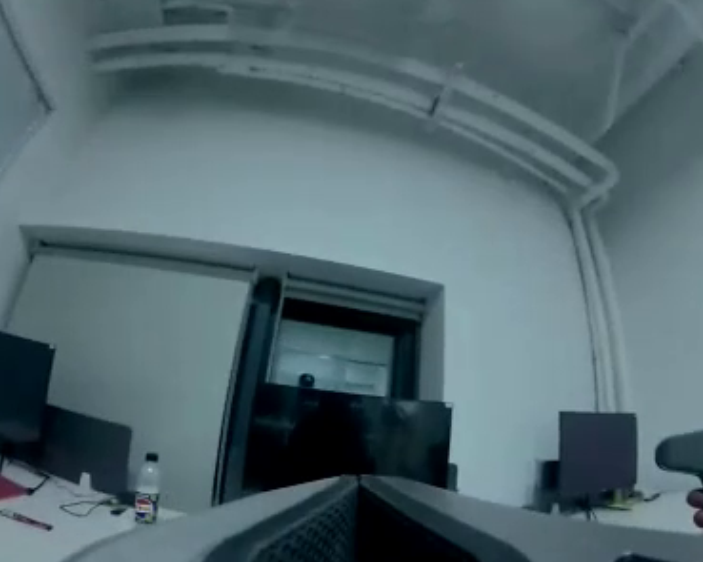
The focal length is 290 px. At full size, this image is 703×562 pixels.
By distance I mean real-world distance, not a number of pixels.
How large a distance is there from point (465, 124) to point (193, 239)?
5.246 ft

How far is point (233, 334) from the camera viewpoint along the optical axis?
117.1 centimetres

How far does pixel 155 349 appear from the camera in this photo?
1063 mm

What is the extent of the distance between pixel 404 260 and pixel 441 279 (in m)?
0.196

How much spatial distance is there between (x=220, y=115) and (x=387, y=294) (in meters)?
1.441

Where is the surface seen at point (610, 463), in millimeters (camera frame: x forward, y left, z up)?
(852, -1188, -766)

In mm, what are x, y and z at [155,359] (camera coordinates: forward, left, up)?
(1046, 833, -300)

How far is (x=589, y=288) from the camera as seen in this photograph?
1581mm

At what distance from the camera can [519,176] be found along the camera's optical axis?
76.79 inches

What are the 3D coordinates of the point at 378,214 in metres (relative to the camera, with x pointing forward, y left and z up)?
(1.436, -0.131, 0.333)

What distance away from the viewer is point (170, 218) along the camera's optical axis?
3.941 ft

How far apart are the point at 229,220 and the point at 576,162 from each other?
2.617m

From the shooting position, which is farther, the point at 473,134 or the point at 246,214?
the point at 473,134

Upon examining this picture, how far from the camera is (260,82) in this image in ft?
5.877

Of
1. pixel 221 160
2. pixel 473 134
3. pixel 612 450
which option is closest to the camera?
pixel 612 450

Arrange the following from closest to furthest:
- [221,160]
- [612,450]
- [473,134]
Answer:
[612,450] < [221,160] < [473,134]

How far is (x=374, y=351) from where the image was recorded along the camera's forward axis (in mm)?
1453

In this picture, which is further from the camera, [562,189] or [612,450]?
[562,189]

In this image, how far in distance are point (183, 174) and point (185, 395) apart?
106.1 cm

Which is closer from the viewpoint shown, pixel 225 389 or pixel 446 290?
pixel 225 389

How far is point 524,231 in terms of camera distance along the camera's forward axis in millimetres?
1677

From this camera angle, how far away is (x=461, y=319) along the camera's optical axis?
4.171ft

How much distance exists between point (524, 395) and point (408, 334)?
66.0 cm
